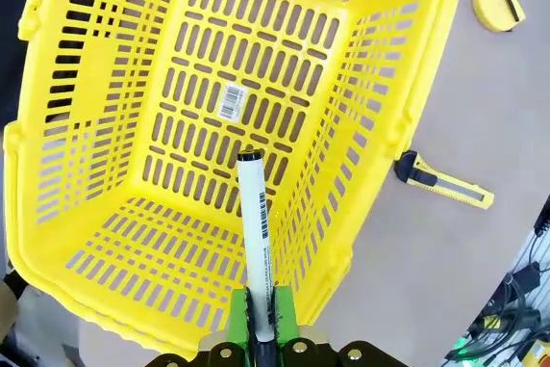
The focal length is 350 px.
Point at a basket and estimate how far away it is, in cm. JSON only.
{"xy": [162, 70], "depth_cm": 36.4}
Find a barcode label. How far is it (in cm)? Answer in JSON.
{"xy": [235, 94], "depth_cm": 36.3}
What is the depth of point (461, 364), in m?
0.588
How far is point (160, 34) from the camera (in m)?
0.336
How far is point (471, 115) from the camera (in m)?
0.330
